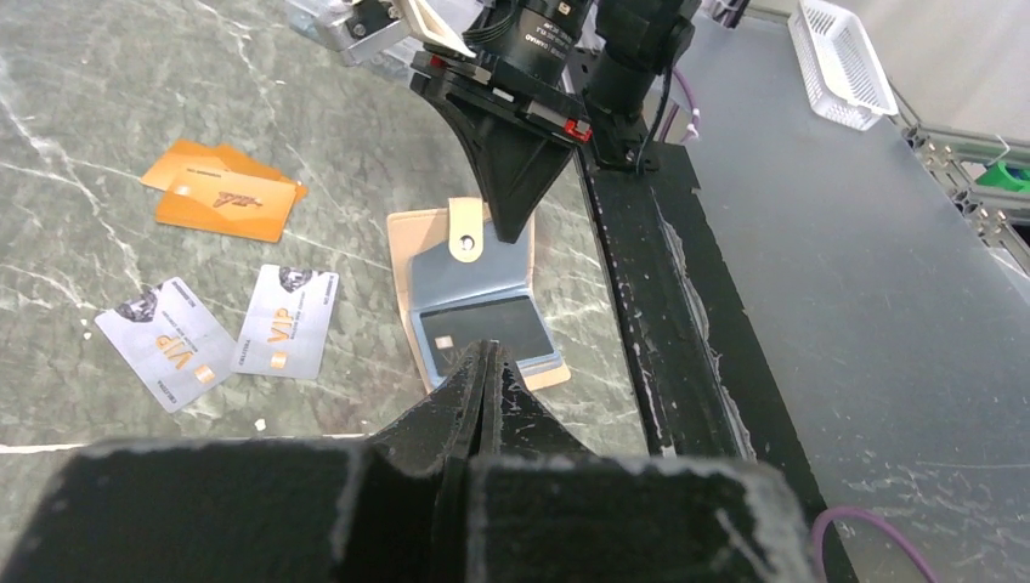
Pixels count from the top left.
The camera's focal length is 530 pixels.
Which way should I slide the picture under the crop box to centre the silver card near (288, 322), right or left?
right
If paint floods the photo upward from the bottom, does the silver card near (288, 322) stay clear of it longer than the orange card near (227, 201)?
no
